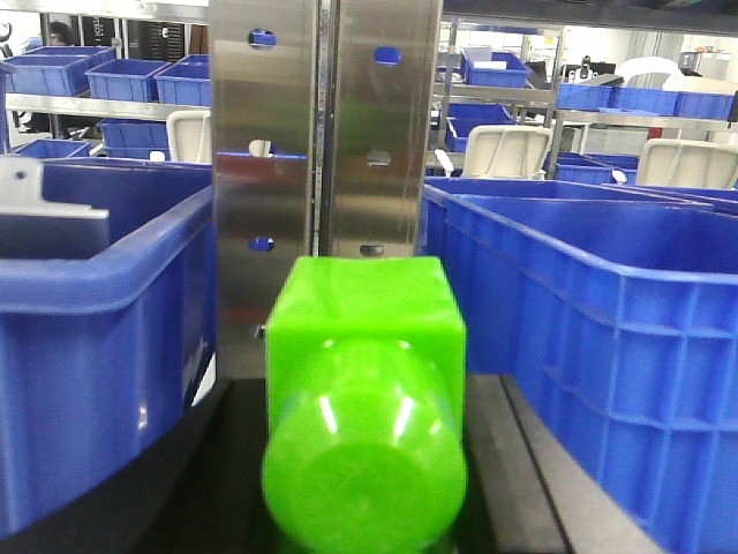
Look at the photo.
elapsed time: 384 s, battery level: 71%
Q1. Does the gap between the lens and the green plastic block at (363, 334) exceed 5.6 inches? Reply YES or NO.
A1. NO

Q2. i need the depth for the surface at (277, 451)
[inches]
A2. 3.1

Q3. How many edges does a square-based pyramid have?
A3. A square-based pyramid has eight edges.

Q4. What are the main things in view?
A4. A bright green object, blue bins, metal uprights, shelves and pale containers

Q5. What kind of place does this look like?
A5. A workshop or storage area with shelving

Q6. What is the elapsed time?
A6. 384 s

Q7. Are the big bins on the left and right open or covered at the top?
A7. Open at the top

